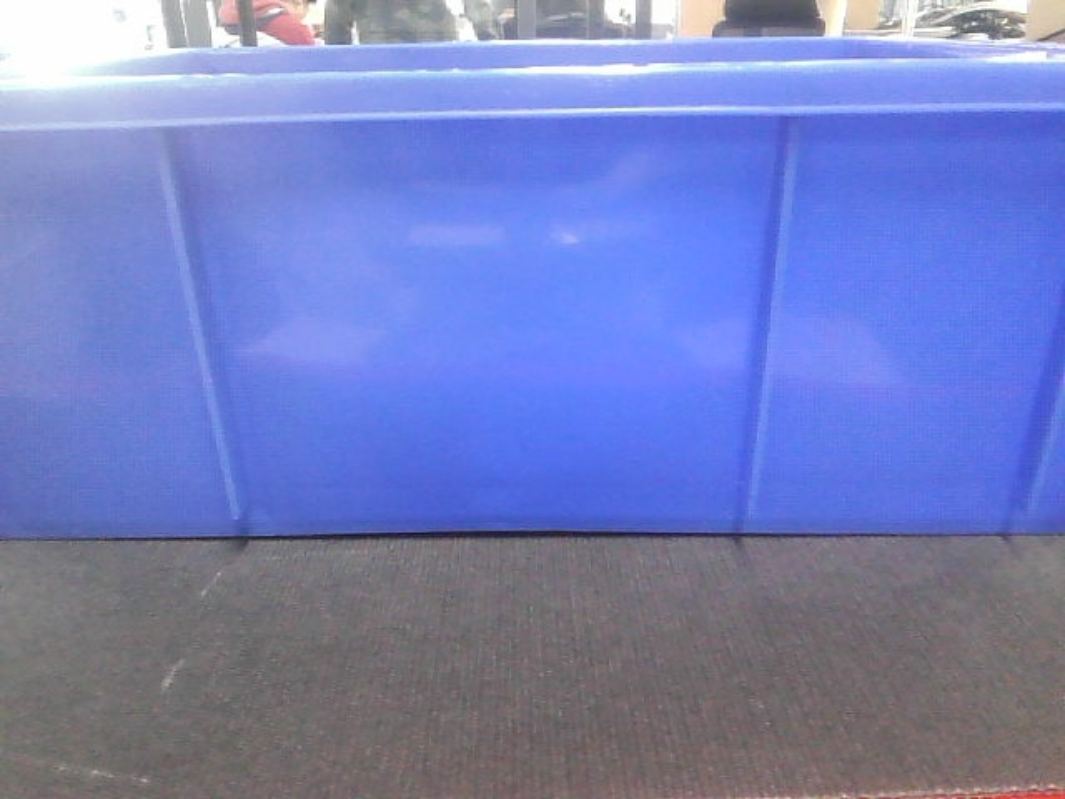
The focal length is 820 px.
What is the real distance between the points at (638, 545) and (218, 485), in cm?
16.4
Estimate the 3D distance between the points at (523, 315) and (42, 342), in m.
0.17
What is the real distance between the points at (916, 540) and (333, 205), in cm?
24.7
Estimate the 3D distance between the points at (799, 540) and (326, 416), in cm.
18.6
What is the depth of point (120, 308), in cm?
28.7
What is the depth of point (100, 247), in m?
0.28
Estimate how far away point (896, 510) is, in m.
0.31
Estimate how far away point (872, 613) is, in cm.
27.7
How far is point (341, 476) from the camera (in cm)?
30.9
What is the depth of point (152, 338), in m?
0.29
